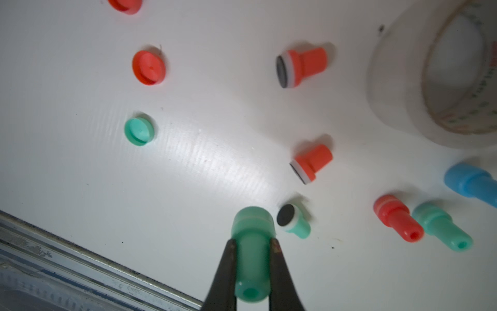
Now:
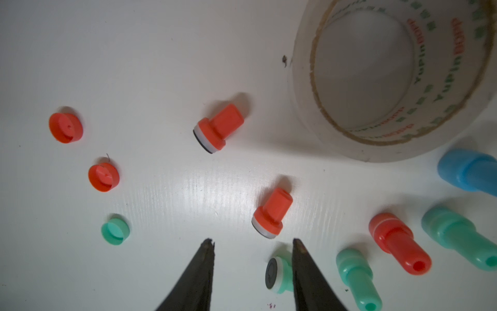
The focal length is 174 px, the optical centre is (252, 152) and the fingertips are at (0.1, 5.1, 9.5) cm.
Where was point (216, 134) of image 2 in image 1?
[301, 69]
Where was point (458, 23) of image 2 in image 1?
out of view
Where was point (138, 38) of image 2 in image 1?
out of view
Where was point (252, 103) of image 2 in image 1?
[335, 55]
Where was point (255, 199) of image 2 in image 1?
[293, 147]
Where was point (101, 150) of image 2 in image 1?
[155, 38]
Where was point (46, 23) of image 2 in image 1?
out of view
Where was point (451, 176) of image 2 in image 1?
[455, 182]
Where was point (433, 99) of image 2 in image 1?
[488, 113]
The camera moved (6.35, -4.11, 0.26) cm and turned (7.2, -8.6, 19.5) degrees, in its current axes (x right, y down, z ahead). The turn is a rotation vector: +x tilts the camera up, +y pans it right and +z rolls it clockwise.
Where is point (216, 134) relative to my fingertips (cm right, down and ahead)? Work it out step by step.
Same point in image 1: (301, 69)
Lens distortion: small
Corrected for the turn = (301, 69) rotated by (-7.2, 8.6, -19.5) degrees = (299, 76)
Parallax in x = 299 − 216 = 83 px
Pixels from centre = 299 − 252 = 47 px
Depth = (focal length × move right − pixels from centre × move ahead) / parallax = (174 × 6.35 − 47 × 0.26) / 83 = (1104.9 − 12.22) / 83 = 1092.68 / 83 = 13.2 cm
Right of the camera = (x − centre x) × depth / focal length = (216 − 252) × 13.2 / 174 = -2.7 cm
Down from the camera = (y − centre y) × depth / focal length = (134 − 152) × 13.2 / 174 = -1.4 cm
Offset = (right, down, depth) − fingertips = (-2.7, -1.4, 13.2) − (0.1, 5.1, 9.5) = (-2.8, -6.5, 3.7) cm
Between the fingers? no
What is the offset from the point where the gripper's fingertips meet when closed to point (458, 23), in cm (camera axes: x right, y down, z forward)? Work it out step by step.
Same point in image 1: out of view, so can't triangulate
Estimated depth ≈ 9.3 cm
Right of the camera ≈ 11.0 cm
Down from the camera ≈ -6.5 cm
Offset = (right, down, depth) − fingertips = (11.0, -6.5, 9.3) − (0.1, 5.1, 9.5) = (10.9, -11.6, -0.2) cm
Between the fingers? no
